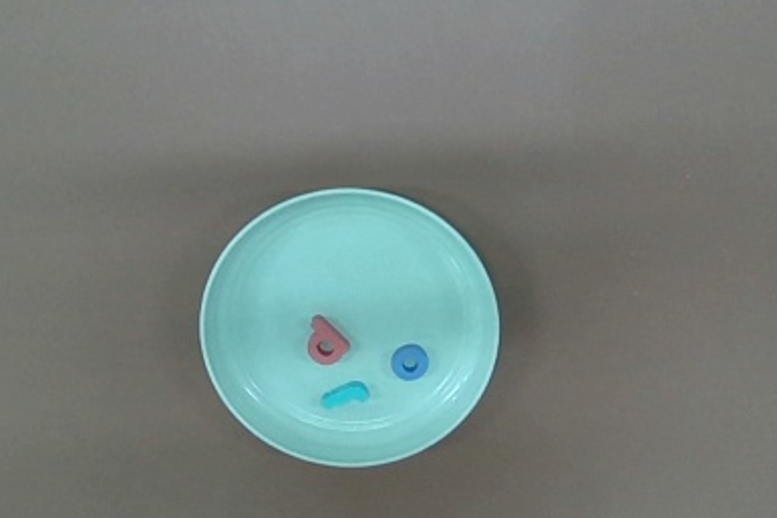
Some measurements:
The green plate at 363,261: how wide? 197 mm
